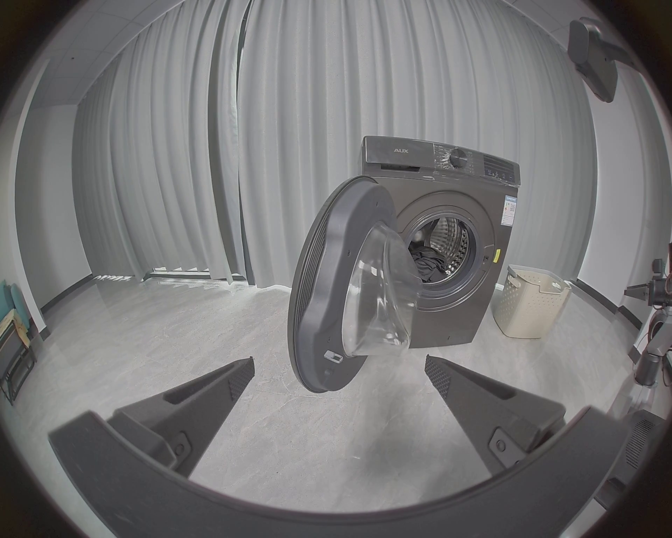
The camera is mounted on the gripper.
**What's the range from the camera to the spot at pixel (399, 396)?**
~56.9 centimetres

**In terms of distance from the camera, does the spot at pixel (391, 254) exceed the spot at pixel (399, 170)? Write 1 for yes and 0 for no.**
0

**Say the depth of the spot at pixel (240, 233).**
~119.2 centimetres

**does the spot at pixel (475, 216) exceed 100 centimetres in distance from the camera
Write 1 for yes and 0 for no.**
0

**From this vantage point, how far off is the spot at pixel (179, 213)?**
~120.1 centimetres

